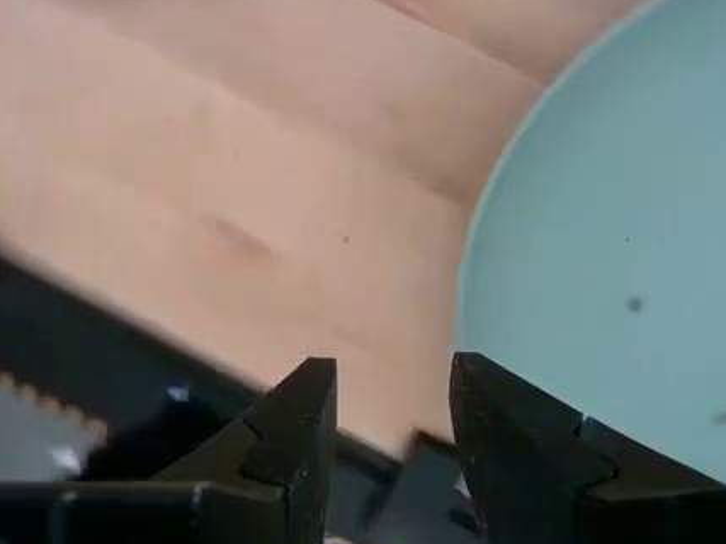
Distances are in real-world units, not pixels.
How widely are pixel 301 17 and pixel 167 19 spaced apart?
1.80 inches

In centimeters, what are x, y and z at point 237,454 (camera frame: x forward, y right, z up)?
(6.4, -1.5, -2.1)

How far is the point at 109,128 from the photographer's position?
19.4cm

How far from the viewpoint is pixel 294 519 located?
6.4 cm

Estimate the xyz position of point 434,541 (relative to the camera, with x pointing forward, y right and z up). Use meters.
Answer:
(0.220, 0.028, -0.108)

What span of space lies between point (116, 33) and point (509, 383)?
0.568 feet

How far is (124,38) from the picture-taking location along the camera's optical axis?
0.602 feet

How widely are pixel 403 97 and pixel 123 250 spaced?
11.9 cm

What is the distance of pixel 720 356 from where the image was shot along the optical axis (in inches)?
7.25

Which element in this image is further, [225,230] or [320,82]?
[225,230]

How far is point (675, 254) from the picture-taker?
177 millimetres

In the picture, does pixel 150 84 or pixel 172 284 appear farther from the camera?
pixel 172 284

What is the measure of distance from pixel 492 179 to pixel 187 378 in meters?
0.141

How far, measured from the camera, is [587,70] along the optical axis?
0.165 metres

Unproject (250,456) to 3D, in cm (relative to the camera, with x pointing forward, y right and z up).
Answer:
(6.4, -1.3, -2.2)

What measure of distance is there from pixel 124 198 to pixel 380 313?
0.103m

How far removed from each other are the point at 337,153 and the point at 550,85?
6.9 centimetres

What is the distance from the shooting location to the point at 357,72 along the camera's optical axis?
0.175 meters

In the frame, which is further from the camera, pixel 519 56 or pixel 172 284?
pixel 172 284

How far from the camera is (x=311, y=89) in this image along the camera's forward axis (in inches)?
7.03

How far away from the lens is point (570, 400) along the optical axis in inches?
7.76
